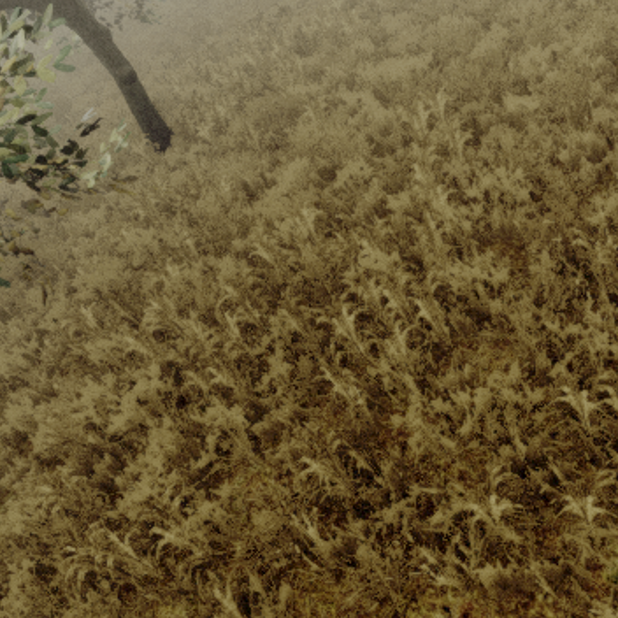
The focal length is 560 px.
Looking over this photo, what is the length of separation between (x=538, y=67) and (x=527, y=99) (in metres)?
0.75

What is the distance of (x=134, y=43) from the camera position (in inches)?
643

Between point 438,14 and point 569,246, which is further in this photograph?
point 438,14

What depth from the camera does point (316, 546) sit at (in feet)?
12.7

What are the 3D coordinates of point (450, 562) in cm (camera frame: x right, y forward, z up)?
(84, 351, -144)

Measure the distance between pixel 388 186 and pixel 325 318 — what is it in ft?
7.42

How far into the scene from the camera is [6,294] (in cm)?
842

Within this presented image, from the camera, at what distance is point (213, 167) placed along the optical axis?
819 cm

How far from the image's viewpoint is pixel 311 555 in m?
4.19

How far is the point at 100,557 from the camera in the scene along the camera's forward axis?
14.5ft

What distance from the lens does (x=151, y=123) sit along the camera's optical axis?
954 centimetres

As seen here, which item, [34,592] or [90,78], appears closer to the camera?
[34,592]

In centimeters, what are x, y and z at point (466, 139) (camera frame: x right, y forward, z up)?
(172, 580, 187)

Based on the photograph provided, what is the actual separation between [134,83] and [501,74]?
5.98 m

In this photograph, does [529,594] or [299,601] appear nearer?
[529,594]

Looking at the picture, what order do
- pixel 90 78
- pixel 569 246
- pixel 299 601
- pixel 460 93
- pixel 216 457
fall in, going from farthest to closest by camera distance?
pixel 90 78 > pixel 460 93 > pixel 216 457 > pixel 569 246 > pixel 299 601

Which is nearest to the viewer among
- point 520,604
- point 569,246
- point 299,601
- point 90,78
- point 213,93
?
point 520,604

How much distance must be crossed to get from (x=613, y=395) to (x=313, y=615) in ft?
7.64

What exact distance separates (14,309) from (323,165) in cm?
449

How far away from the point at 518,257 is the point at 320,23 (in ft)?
22.8

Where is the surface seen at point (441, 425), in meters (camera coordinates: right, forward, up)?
(1.00, 4.32, -0.83)

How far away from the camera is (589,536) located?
3441mm

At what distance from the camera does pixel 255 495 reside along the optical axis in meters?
4.58
